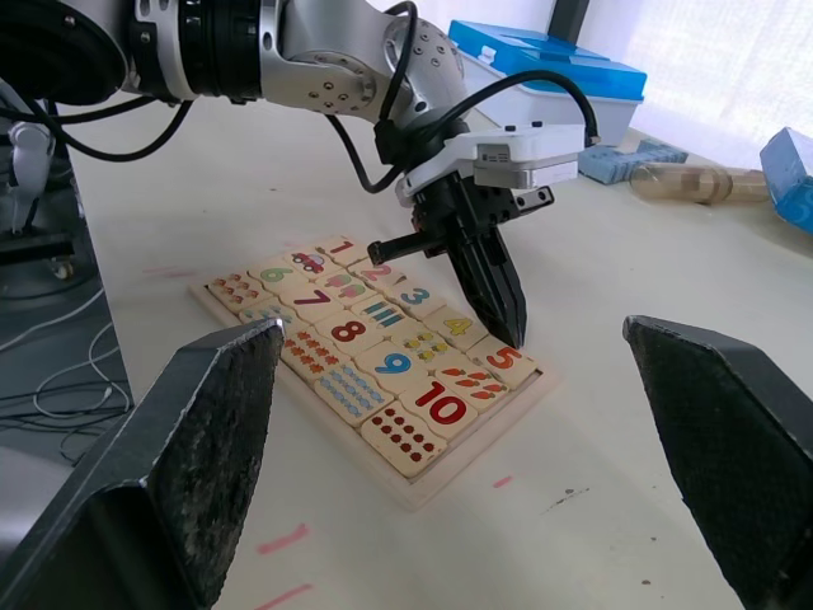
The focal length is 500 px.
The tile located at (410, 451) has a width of 3.5 cm.
